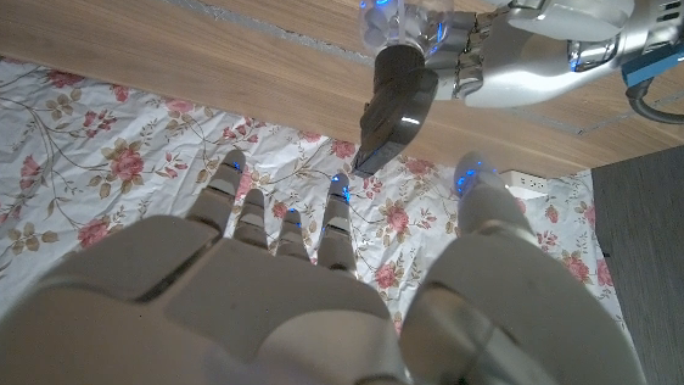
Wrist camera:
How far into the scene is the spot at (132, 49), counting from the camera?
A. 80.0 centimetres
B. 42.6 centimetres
B.
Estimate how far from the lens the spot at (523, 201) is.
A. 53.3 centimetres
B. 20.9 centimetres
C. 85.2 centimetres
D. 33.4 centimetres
C.
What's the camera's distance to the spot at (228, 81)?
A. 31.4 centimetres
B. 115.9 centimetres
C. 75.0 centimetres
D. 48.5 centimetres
D.
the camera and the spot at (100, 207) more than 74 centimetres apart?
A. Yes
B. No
B.
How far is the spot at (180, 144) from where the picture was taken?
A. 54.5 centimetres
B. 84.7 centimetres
A.
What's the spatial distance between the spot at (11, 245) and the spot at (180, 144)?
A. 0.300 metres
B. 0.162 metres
A.
